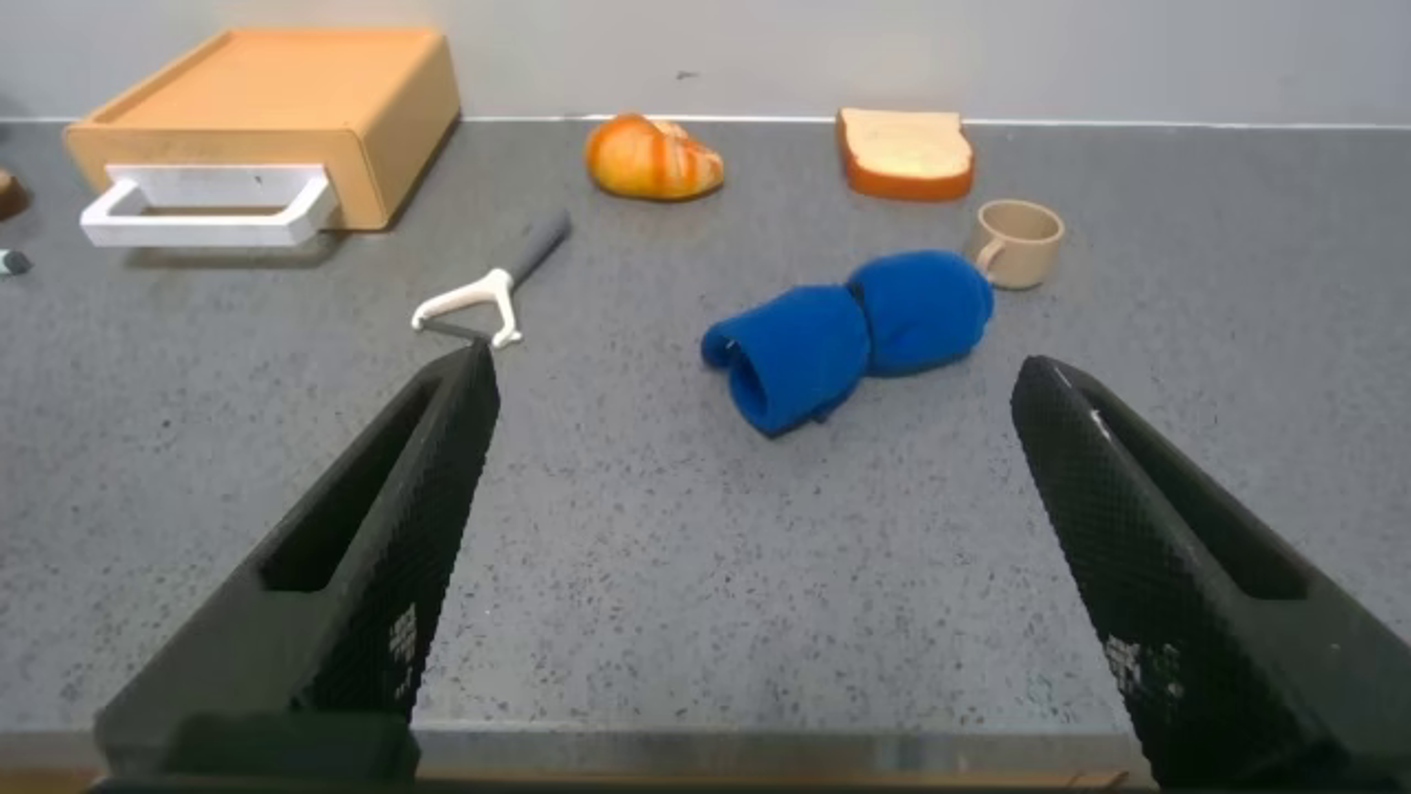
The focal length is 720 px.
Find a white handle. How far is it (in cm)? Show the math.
Location: (148, 186)
Edge pixels: (89, 206), (336, 206)
Size in pixels = 336 − 89 = 247 px
Actual size ≈ 15.5 cm
Distance from the camera = focal length × actual size / size in pixels = 720 × 15.5 / 247 = 45.2 cm
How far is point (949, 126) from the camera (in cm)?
60.8
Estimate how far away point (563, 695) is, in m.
0.27
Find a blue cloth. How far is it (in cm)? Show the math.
Location: (790, 349)
Edge pixels: (731, 389), (864, 327)
Size in pixels = √((864 − 731)² + (389 − 327)²) = 147 px
Actual size ≈ 7.7 cm
Distance from the camera = focal length × actual size / size in pixels = 720 × 7.7 / 147 = 37.7 cm
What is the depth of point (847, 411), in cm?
38.4
